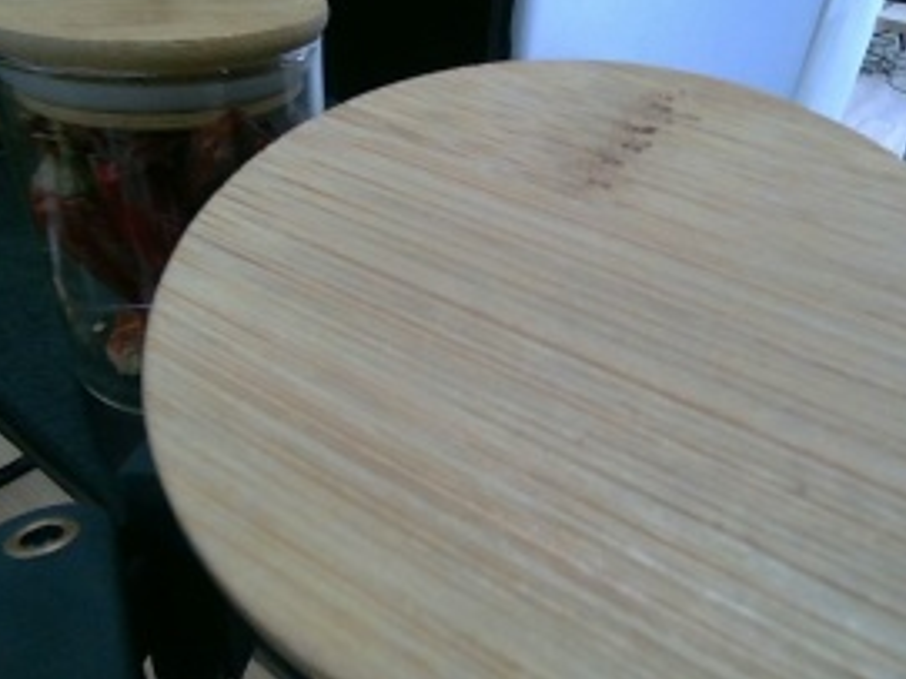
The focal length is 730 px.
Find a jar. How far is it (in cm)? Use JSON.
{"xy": [152, 58], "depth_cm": 12.0}
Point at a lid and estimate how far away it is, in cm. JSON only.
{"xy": [111, 18], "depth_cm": 12.7}
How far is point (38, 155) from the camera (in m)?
0.138
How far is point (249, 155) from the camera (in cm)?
14.0
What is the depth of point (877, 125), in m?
3.035
